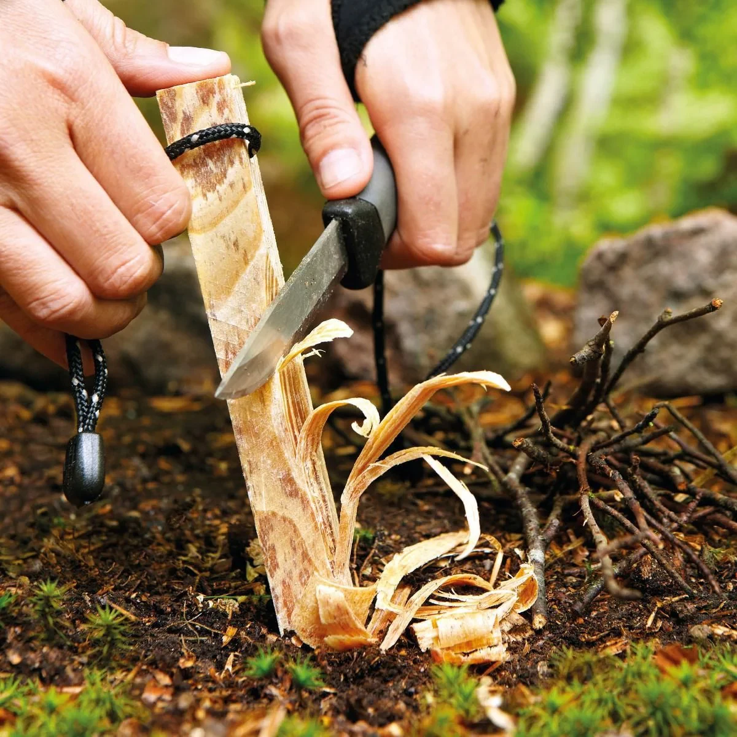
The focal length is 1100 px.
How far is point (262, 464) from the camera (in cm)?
33.6
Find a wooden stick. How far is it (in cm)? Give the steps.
Pixel: (232, 318)
Endpoints: (196, 84), (290, 627)
Span in pixels = √((290 − 196)² + (627 − 84)²) = 551 px
Physical span ≈ 16.8 cm
Depth = focal length × physical span / span in pixels = 1100 × 16.8 / 551 = 33.5 cm
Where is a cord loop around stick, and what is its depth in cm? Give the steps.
Pixel: (92, 403)
Endpoints: (66, 494), (222, 123)
Span in pixels = √((222 − 66)² + (494 − 123)²) = 402 px
Physical span ≈ 12.4 cm
Depth = focal length × physical span / span in pixels = 1100 × 12.4 / 402 = 33.9 cm
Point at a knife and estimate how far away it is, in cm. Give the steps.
Pixel: (319, 277)
Endpoints: (228, 398), (392, 169)
Span in pixels = √((392 − 228)² + (398 − 169)²) = 282 px
Physical span ≈ 8.9 cm
Depth = focal length × physical span / span in pixels = 1100 × 8.9 / 282 = 34.7 cm
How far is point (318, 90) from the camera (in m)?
0.390
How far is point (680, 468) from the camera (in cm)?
38.5
